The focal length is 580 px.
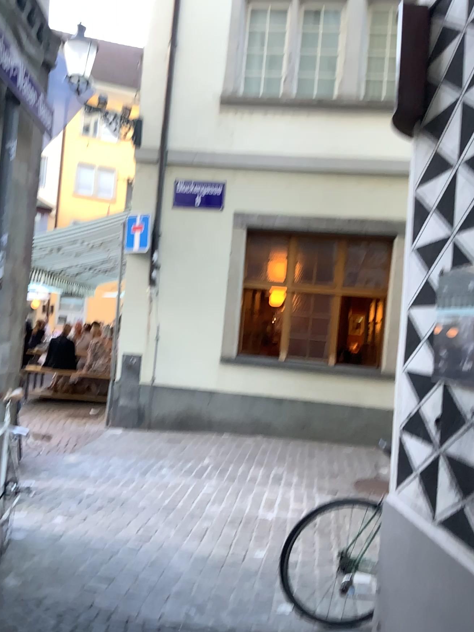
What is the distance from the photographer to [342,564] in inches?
128

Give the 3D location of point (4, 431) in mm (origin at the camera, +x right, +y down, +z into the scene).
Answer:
(-1140, 566, 2805)

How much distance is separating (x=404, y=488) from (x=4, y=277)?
2.46 metres

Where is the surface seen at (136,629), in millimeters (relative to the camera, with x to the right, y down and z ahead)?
(-463, 1447, 2655)

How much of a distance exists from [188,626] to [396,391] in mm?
1493

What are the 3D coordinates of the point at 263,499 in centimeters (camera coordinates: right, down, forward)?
(23, 154, 485)

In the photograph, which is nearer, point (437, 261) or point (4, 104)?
point (437, 261)

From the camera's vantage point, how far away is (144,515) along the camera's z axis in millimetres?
4356

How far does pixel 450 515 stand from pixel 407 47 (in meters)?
1.99

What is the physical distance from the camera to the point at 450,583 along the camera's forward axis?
1.89 m

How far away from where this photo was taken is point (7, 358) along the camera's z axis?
137 inches

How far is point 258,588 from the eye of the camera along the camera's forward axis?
325 centimetres

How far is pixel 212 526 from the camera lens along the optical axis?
426 centimetres

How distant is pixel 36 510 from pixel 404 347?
3044 millimetres

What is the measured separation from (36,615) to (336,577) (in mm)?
1670

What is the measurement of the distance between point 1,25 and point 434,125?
87.9 inches

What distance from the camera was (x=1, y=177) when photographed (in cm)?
331

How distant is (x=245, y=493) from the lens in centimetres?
497

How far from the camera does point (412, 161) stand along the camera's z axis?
102 inches
